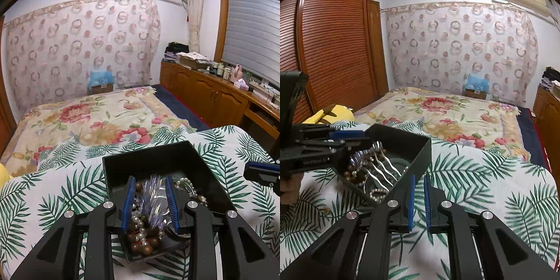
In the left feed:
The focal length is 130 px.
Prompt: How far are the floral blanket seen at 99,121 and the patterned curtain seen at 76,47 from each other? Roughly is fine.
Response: 134 cm

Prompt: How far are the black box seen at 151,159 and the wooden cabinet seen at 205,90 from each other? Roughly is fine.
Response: 146 cm

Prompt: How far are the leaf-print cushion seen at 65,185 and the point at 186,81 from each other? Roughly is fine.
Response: 176 cm

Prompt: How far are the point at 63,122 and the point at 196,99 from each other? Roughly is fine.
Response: 144 cm

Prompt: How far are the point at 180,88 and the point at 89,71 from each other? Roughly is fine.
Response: 130 cm

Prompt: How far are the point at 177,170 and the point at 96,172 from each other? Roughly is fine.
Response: 13 cm

